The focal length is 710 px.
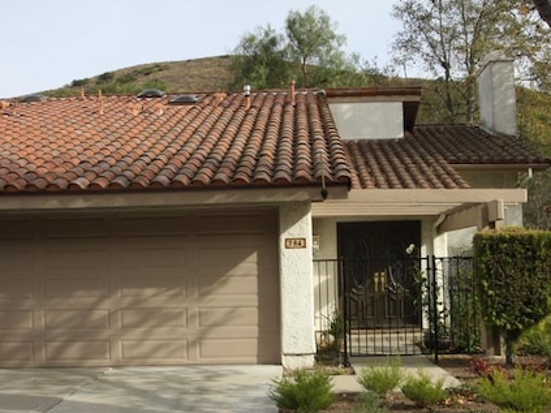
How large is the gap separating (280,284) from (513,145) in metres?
8.85

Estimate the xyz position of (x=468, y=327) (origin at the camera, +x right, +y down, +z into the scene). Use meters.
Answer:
(3.25, 2.04, 11.85)

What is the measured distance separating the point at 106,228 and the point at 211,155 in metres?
1.99

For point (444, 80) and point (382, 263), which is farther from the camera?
point (444, 80)

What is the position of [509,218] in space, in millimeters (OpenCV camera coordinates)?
(5420, 271, 16319)

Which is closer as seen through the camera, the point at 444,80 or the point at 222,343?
the point at 222,343

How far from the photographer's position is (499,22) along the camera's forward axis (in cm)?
2806

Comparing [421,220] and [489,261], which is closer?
[489,261]

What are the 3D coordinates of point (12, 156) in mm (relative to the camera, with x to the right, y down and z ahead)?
(-4191, -786, 11429)

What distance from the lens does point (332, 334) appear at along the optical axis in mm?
13055

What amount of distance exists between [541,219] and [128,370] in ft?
101

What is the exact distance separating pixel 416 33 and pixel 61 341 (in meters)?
24.0

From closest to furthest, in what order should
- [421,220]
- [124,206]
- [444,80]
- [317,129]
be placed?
[124,206], [317,129], [421,220], [444,80]

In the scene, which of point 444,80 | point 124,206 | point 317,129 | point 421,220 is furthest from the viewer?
point 444,80

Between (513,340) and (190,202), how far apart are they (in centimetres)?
513

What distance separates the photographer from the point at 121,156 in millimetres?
11238

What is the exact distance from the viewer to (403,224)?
49.8ft

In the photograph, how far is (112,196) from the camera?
9.93 m

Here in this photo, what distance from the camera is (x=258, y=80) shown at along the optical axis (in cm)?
3719

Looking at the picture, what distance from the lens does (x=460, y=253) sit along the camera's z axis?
52.2 feet

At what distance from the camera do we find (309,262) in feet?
34.4

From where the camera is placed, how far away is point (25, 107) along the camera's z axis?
16116mm

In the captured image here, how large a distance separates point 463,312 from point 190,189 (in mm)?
5531
